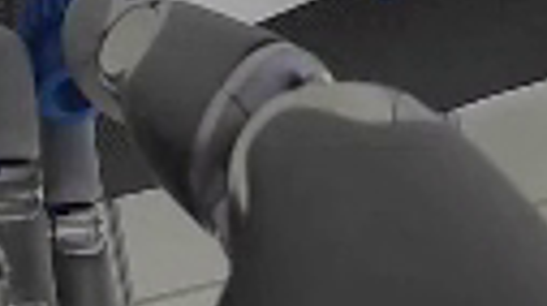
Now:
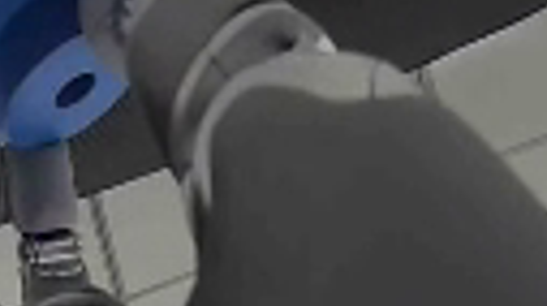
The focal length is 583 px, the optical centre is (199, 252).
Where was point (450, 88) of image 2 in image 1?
[478, 128]
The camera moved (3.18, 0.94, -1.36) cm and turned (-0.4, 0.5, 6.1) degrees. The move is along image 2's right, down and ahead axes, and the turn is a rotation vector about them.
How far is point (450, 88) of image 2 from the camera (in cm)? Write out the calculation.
Match in image 1: (478, 128)
Lens distortion: too large to triangulate
Depth ≈ 134.3 cm
